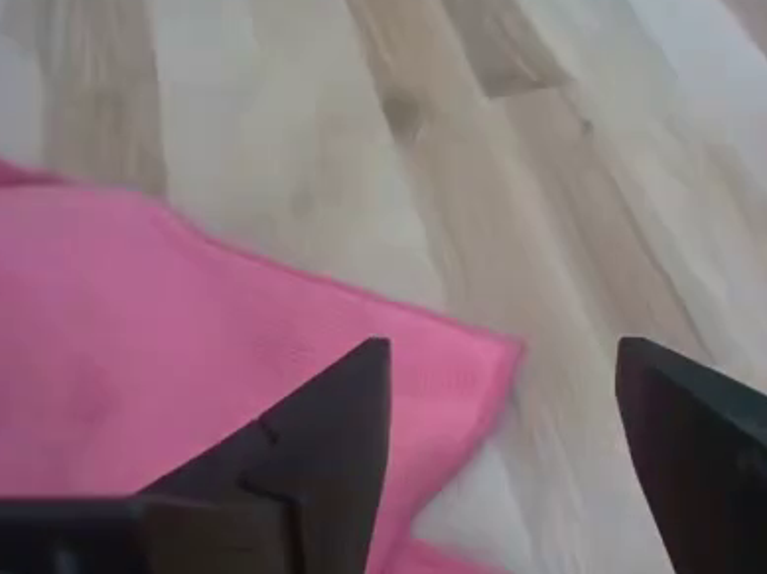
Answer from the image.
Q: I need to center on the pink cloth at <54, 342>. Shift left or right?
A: Left.
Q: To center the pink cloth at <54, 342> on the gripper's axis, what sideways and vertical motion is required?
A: Left 0.131 m; down 0.040 m.
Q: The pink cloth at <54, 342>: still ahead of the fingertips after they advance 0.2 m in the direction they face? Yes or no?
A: No.
